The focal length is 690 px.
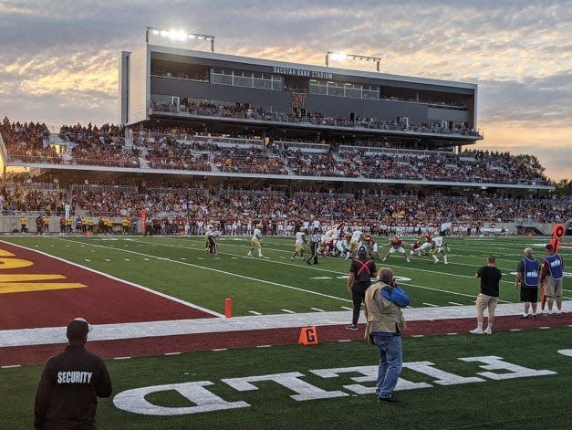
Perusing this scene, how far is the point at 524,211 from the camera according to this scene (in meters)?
68.2

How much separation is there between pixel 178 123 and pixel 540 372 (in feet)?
194

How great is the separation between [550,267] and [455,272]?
364 inches

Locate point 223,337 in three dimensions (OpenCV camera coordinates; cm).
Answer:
(-106, 208, 1178)

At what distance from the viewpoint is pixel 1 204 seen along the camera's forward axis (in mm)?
45348

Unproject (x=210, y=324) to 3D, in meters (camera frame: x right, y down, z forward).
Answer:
(-1.42, 2.05, 12.99)

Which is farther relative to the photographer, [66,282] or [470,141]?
[470,141]

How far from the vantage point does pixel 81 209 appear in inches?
1862

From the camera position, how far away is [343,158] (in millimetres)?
68997

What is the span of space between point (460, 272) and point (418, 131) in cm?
5275

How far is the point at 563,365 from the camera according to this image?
10126 millimetres

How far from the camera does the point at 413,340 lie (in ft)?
38.9

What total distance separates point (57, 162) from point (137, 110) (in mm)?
15254

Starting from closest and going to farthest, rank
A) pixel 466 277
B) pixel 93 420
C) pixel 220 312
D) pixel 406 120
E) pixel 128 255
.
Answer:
pixel 93 420, pixel 220 312, pixel 466 277, pixel 128 255, pixel 406 120

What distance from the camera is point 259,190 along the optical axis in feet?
208

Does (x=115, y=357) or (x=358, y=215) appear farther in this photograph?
(x=358, y=215)

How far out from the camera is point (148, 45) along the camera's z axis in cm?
6316

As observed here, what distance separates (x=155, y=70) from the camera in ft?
213

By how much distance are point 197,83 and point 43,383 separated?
207 ft

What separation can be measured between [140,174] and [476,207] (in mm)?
31941

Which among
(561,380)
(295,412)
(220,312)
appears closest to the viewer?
(295,412)

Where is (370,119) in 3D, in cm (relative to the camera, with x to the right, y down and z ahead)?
(908, -1025, 7428)

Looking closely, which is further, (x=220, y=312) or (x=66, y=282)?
(x=66, y=282)
